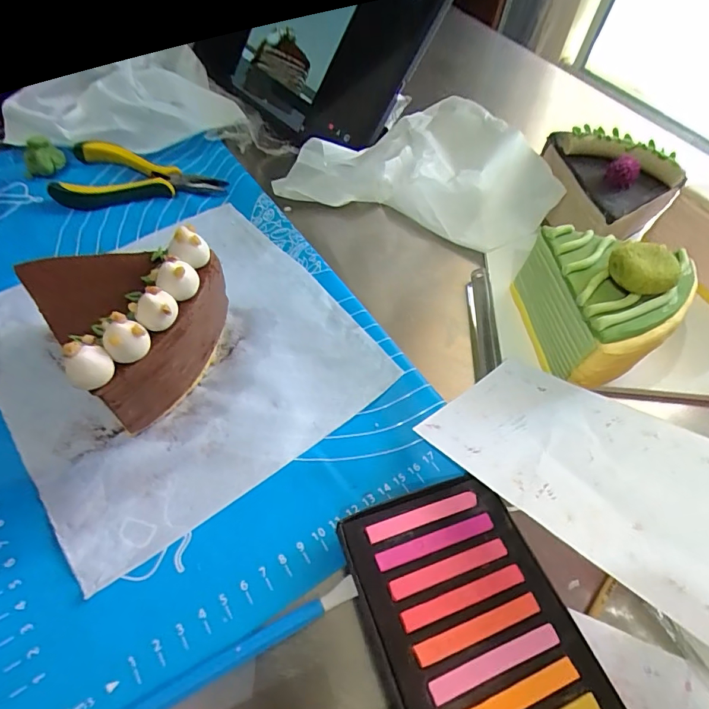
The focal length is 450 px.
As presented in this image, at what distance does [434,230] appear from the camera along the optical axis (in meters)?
0.34

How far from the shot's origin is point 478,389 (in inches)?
10.01

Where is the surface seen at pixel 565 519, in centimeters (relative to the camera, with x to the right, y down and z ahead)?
(8.5, 6.7, 18.1)

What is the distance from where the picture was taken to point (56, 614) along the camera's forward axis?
0.19 m

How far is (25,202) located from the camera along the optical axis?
13.04 inches

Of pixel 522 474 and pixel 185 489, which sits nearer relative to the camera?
pixel 522 474

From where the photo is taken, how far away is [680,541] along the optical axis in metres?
0.17

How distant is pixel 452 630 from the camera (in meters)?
0.18

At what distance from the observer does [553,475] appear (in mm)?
199

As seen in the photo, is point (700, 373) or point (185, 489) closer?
point (185, 489)

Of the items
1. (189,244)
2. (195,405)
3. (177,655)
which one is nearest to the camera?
(177,655)

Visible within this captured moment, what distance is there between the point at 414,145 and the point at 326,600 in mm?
286

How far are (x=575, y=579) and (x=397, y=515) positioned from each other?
0.304 ft

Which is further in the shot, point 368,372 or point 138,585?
point 368,372

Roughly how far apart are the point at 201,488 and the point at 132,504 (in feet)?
0.11

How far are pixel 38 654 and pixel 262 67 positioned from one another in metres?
0.43

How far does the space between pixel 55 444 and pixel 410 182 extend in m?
0.30

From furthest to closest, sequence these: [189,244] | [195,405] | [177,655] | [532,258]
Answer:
[532,258], [195,405], [189,244], [177,655]

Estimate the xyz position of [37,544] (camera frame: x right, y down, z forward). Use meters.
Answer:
(-0.146, 0.088, 0.207)

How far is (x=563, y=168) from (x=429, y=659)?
1.041 feet

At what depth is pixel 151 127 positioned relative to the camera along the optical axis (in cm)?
35.9

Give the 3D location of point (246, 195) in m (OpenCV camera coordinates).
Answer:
(-0.082, -0.121, 0.341)

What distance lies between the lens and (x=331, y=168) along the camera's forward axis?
1.088 ft
